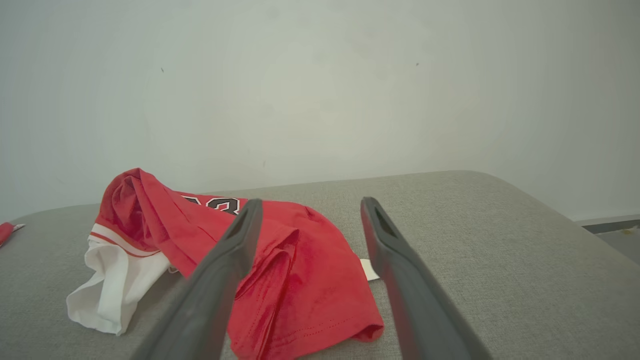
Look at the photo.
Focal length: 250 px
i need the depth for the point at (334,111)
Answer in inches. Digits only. 23
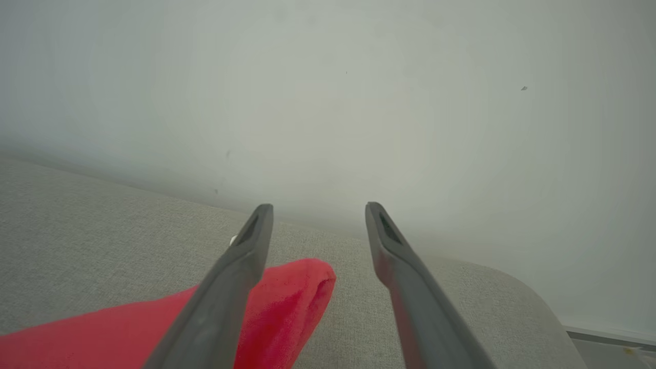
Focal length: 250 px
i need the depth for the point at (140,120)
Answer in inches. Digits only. 15
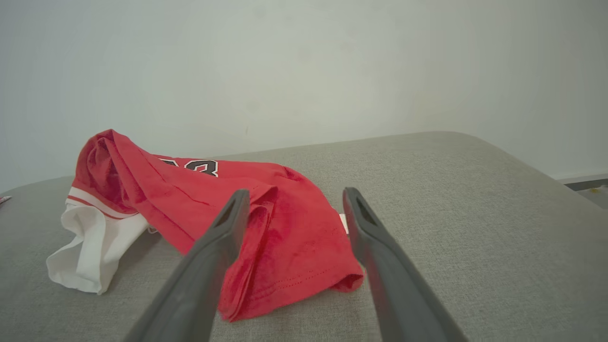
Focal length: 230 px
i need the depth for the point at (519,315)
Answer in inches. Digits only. 6
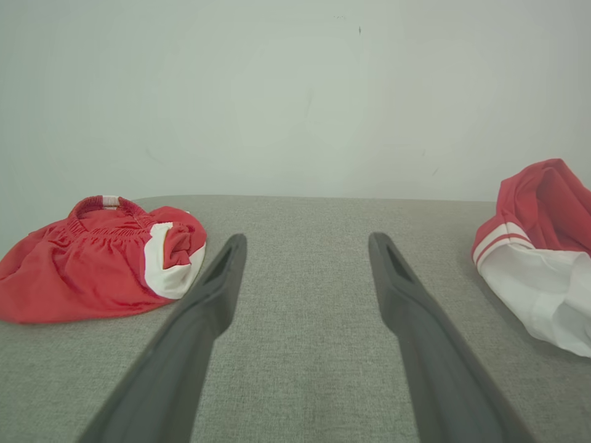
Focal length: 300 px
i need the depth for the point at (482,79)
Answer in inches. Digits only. 21
